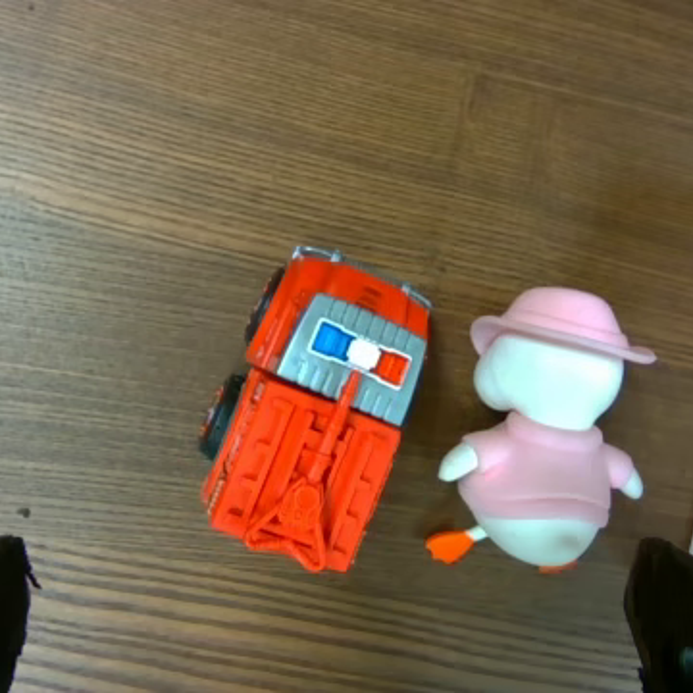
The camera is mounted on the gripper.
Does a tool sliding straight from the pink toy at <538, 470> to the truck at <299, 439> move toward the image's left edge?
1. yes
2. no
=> 1.
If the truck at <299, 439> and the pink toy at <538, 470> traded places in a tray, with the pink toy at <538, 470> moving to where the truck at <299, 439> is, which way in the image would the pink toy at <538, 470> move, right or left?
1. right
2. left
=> 2.
